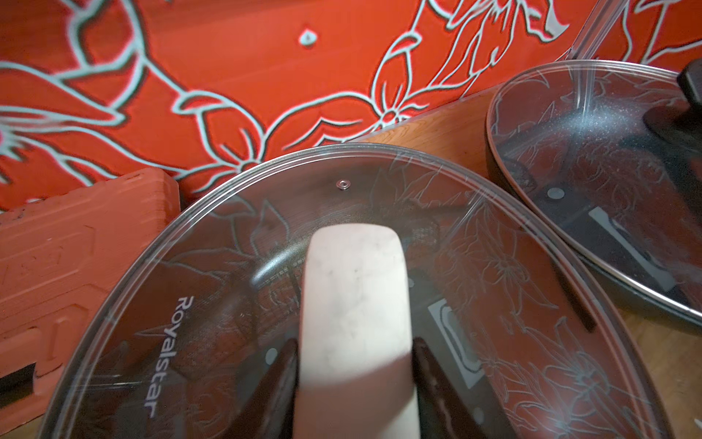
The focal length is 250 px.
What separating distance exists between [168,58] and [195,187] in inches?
5.92

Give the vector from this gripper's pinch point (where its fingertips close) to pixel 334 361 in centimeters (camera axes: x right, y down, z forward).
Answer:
(-0.7, -0.4, -1.3)

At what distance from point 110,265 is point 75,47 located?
0.566 ft

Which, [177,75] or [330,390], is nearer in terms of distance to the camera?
[330,390]

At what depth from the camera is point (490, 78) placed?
18.31 inches

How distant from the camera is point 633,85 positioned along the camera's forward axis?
0.957 ft

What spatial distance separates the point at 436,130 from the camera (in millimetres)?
386

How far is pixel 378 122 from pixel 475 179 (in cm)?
24.1

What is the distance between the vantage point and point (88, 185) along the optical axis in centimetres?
27.5

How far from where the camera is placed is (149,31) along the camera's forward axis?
0.217 metres

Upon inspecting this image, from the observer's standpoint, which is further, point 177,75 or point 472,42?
point 472,42

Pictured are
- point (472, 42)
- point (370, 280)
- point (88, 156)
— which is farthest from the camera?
point (472, 42)

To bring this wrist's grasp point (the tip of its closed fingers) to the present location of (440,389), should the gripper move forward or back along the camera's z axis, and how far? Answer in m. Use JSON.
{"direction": "back", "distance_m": 0.022}

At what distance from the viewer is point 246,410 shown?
0.067 metres

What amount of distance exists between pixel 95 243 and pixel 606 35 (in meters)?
0.863

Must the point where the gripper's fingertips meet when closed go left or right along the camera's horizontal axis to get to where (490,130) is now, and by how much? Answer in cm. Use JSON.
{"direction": "right", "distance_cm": 13.3}

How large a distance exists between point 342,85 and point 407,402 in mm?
340

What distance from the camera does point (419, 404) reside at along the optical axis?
0.079m

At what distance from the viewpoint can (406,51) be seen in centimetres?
34.7

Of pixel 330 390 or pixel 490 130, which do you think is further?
pixel 490 130

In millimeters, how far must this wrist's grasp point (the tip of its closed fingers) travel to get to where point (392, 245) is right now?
41

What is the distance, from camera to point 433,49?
367 millimetres

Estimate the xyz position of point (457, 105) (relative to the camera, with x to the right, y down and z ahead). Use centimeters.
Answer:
(17.5, -17.0, 41.9)

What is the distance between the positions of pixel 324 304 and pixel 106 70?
0.961 feet

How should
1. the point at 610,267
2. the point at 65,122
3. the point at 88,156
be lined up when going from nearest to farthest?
the point at 610,267 < the point at 65,122 < the point at 88,156

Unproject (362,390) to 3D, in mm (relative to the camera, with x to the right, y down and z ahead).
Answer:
(2, 54, 80)

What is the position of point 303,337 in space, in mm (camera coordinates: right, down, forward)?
(-18, 41, 85)
